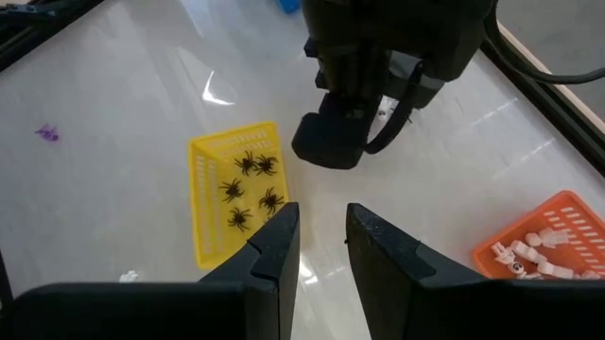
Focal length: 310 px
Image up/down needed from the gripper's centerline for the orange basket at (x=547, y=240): Down.
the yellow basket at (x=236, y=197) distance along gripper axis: 0.263 m.
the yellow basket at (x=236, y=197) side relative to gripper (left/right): Left.
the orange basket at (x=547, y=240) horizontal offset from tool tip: 0.244 m right.
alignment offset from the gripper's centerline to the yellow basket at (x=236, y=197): 0.093 m left and 0.119 m down.
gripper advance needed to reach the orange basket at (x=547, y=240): 0.172 m.
